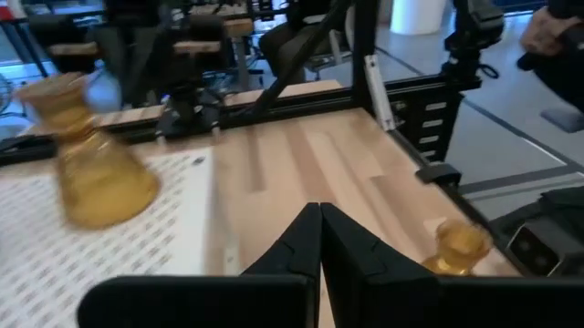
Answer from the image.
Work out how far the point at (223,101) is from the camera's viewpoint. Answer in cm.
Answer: Maybe 67.4 centimeters.
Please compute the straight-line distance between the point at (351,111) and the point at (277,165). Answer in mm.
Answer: It's about 244 millimeters.
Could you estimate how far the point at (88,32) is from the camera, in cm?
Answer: Depth: 30.4 centimeters.
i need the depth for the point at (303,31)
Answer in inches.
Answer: Looks like 82.5 inches.
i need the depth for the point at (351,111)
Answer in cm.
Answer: 65.7 centimeters from the camera.
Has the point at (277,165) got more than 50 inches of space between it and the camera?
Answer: Nope
